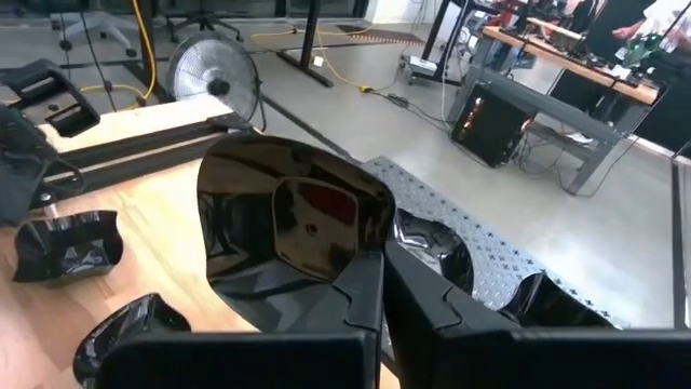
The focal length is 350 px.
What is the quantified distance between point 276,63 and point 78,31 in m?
1.472

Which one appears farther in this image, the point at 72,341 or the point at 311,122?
the point at 311,122

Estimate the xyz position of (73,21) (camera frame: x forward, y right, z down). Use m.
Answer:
(2.601, -2.098, -1.307)

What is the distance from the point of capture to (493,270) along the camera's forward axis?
0.349m

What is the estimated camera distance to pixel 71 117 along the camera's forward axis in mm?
273

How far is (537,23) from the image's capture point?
2.663 m

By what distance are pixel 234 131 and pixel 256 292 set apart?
54.0 cm

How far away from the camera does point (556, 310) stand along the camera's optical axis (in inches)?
11.56

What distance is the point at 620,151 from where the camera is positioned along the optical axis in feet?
12.137

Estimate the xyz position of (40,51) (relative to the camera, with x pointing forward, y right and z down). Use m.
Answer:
(2.254, -2.034, -0.934)

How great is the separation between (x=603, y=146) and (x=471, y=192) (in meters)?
1.097

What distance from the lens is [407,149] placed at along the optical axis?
2.578 m

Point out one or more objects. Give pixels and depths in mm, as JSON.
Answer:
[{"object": "glossy black wavy-edged plate", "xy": [292, 220], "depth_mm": 126}]

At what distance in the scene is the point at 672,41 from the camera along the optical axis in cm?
239.5

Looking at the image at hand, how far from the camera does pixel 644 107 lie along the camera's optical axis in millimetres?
2309

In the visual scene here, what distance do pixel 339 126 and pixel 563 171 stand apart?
191.0 cm

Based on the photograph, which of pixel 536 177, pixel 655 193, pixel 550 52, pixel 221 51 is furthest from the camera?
pixel 655 193

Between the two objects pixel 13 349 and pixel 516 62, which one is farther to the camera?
pixel 516 62
